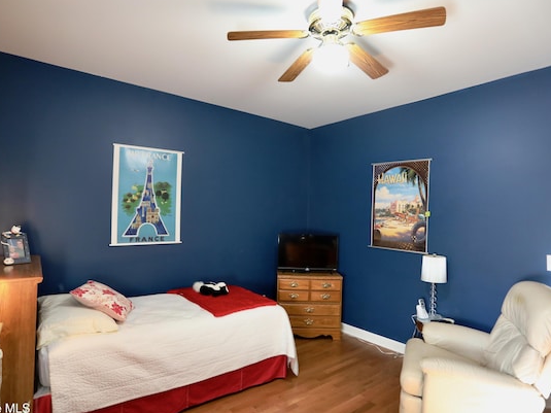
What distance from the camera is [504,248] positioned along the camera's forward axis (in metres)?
2.71

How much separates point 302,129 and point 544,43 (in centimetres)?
268

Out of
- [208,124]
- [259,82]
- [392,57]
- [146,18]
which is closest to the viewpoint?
[146,18]

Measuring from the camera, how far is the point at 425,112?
3.27 metres

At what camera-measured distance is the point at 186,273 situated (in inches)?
132

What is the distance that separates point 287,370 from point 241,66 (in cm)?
275

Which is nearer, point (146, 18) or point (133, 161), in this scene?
point (146, 18)

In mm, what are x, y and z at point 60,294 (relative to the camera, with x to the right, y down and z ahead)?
(-1881, 764, 2608)

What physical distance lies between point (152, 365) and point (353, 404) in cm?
157

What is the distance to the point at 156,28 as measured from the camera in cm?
204

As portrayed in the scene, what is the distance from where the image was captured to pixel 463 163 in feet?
9.75

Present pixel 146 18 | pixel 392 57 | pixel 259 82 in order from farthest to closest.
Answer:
pixel 259 82 → pixel 392 57 → pixel 146 18

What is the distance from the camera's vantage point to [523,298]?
213 centimetres

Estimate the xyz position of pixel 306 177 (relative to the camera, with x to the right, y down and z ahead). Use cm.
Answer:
(44, -42, 448)

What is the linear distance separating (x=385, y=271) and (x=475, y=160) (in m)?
1.46

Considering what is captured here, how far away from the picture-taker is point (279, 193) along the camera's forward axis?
4.17 m

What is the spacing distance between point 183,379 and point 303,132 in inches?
134

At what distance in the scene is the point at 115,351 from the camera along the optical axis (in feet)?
6.51

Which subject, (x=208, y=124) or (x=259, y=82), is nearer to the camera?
(x=259, y=82)

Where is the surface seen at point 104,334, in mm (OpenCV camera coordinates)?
(-1143, 852, 2002)

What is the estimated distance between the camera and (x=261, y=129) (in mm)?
3979

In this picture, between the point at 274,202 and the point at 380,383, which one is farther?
the point at 274,202

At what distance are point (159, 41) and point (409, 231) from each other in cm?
293
